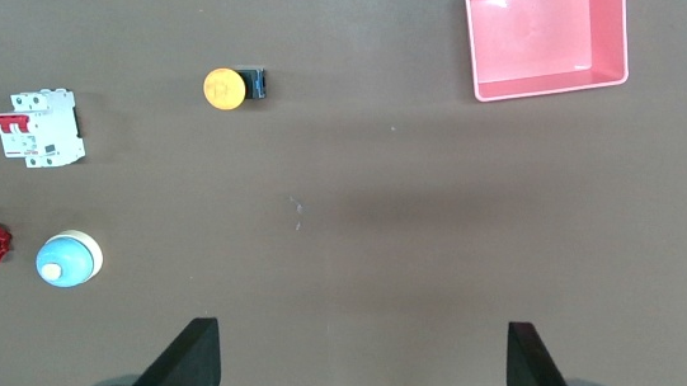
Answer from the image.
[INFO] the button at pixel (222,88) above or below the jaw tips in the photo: Above
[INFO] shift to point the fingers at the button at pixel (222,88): 0.152 m left, then 0.088 m up
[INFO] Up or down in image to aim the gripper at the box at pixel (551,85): Up
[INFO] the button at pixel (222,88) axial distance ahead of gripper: 0.308 m
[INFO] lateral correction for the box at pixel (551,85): Right
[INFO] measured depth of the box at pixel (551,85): 0.495 m
